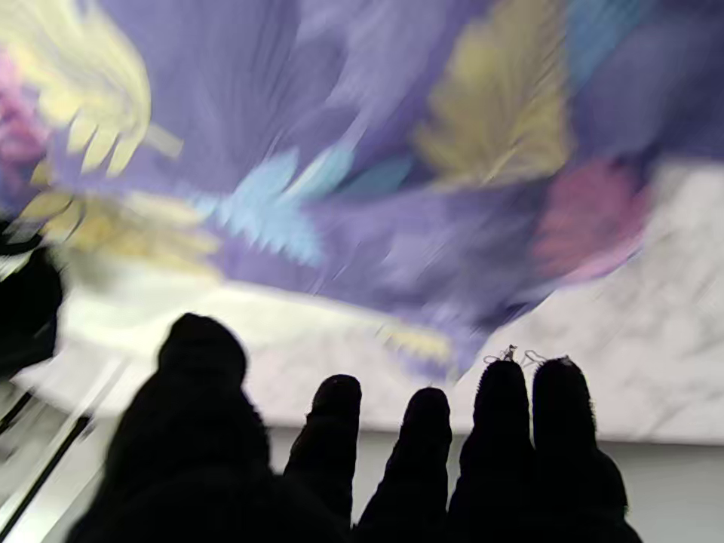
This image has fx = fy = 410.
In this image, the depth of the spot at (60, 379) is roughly 78 centimetres.
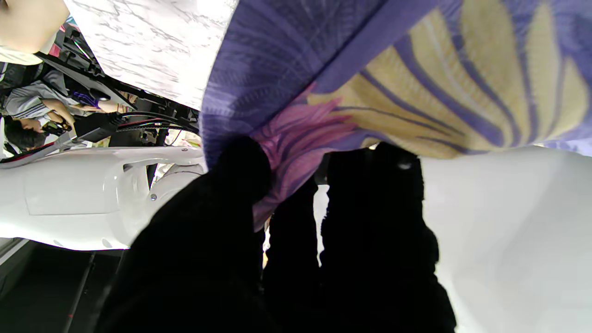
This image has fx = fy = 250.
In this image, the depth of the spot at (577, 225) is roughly 37 centimetres.
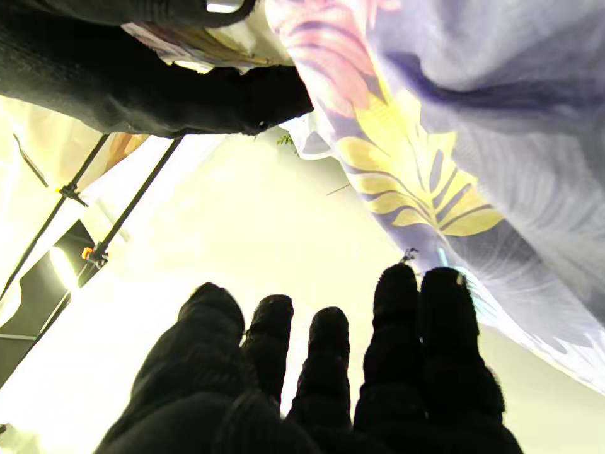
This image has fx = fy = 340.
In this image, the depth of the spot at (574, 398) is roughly 40 centimetres.
